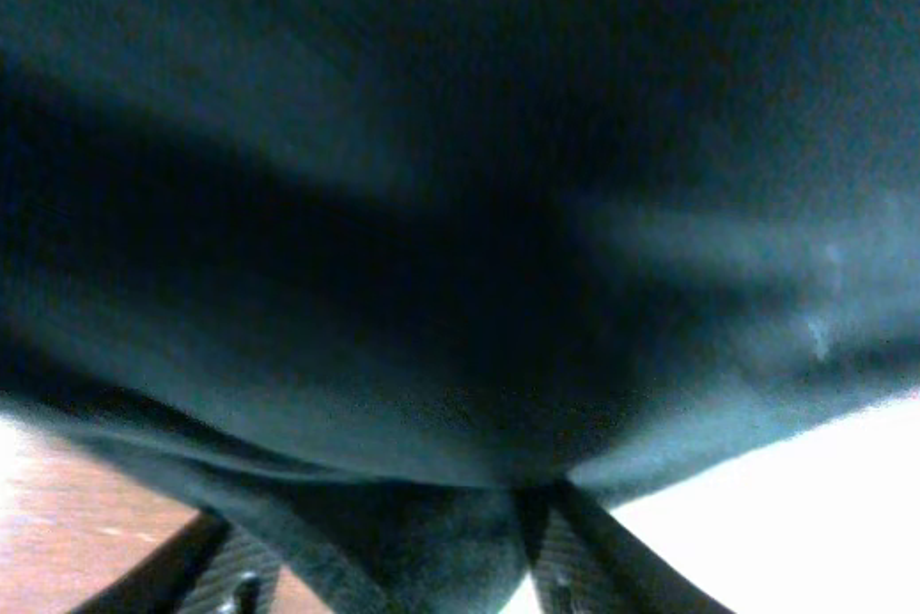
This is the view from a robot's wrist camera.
### In the gripper frame, how far must I translate up or down so I'm aligned with the dark fabric at [401, 247]?
42 mm up

### How far to go forward till I'm level with the dark fabric at [401, 247]?
9 mm

